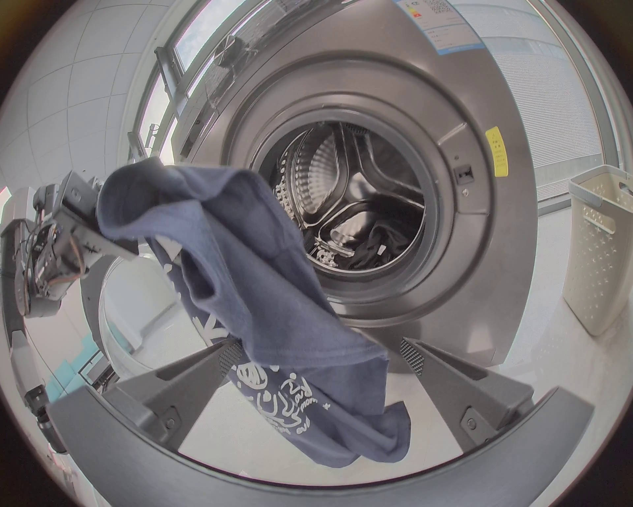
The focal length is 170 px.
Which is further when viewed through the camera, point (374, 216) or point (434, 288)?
point (374, 216)

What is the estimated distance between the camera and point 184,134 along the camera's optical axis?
259 millimetres

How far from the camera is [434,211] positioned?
0.596 ft

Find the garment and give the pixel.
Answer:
(264, 283)

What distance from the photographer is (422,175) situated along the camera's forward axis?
0.168 metres

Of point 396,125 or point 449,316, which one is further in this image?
point 449,316

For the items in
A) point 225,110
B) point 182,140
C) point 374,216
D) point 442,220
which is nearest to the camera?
point 442,220

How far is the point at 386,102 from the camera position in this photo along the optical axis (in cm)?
14.7

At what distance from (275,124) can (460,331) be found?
0.466 meters

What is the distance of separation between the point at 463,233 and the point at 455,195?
0.169 feet

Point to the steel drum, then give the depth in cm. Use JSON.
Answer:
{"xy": [316, 171], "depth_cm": 52.5}

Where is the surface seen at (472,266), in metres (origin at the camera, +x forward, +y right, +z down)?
(0.185, 0.217, 0.019)

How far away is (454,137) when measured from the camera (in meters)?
0.132

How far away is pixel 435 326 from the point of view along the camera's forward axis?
25.7 centimetres

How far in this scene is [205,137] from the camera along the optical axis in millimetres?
254

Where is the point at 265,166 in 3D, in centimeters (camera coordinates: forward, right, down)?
(26.0, -8.5, -14.4)

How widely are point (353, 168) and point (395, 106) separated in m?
0.312

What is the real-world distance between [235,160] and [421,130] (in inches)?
11.58

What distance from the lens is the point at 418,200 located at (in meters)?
0.428
